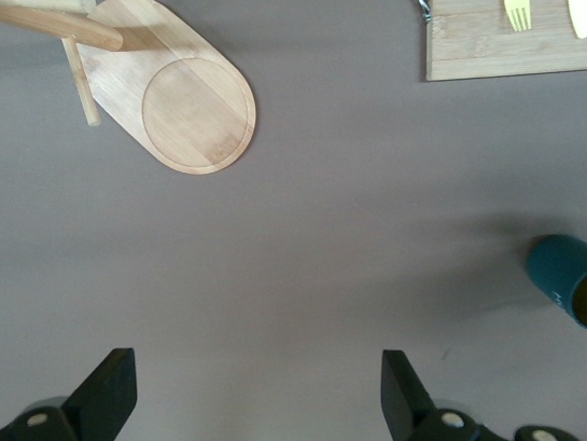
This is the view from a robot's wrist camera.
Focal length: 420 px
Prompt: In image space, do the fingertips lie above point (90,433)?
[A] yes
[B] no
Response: [A] yes

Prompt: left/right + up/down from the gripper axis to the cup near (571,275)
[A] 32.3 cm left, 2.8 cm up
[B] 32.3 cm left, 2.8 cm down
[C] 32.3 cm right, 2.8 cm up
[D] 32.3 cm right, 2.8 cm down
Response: [D] 32.3 cm right, 2.8 cm down

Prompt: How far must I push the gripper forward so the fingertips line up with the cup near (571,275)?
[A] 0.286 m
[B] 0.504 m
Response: [A] 0.286 m

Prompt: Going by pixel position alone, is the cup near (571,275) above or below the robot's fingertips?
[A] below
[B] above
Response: [B] above

